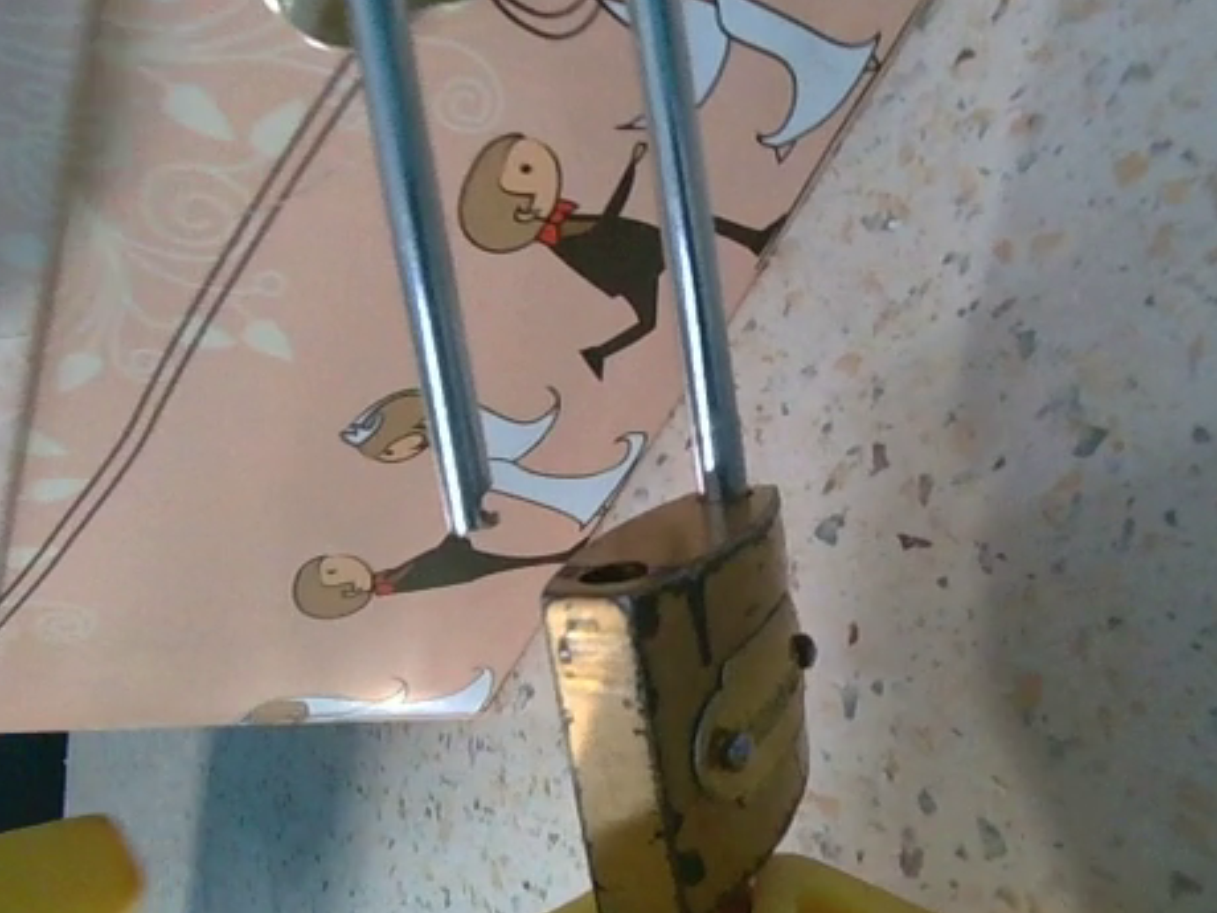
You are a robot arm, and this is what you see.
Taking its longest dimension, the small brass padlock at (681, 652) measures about 3.1 cm.
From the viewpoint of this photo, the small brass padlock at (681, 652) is 7.1 cm away.
